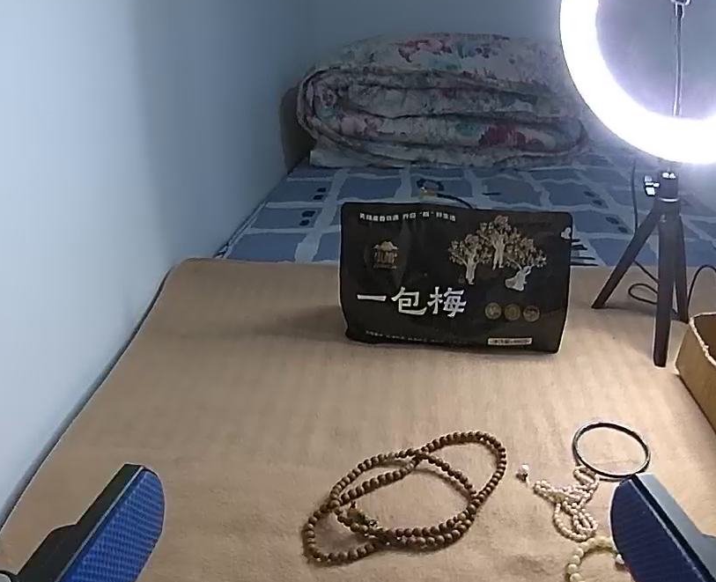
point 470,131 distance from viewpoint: 123.9 cm
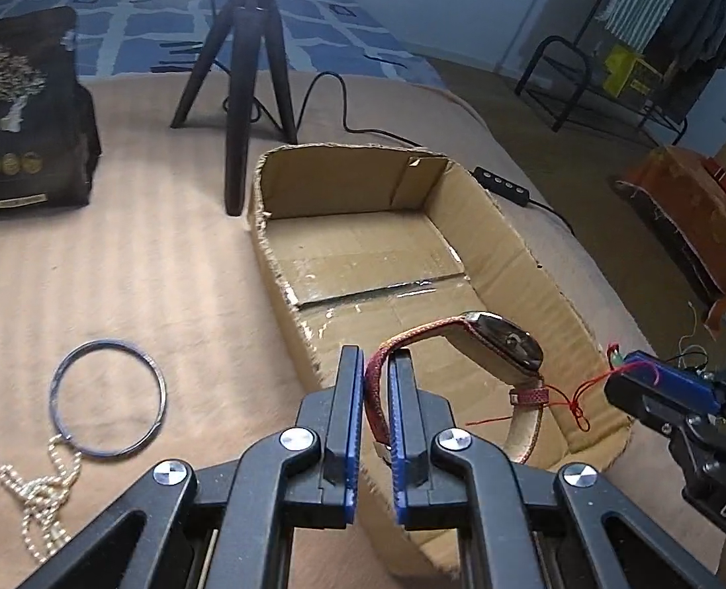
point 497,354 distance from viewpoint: 12.0 cm
